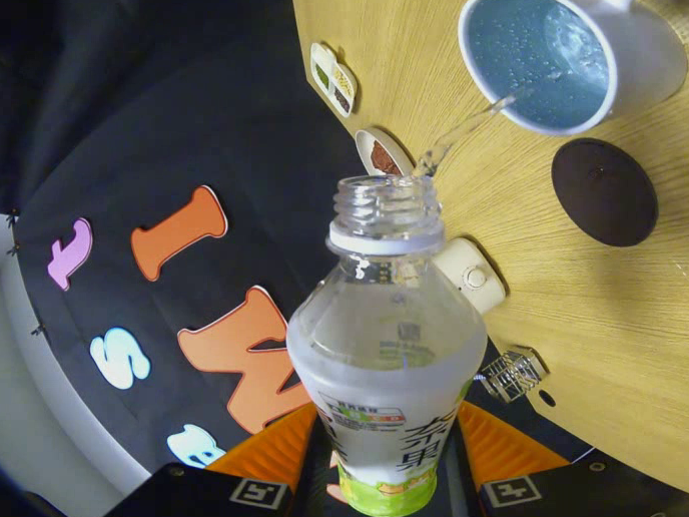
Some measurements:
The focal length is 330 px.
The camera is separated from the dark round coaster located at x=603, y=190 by nineteen centimetres.
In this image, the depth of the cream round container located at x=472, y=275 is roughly forty-two centimetres.
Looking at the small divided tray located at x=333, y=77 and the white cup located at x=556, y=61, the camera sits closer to the white cup.
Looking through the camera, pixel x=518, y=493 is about six centimetres away.
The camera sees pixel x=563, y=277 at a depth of thirty-one centimetres.
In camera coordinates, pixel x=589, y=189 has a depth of twenty centimetres.
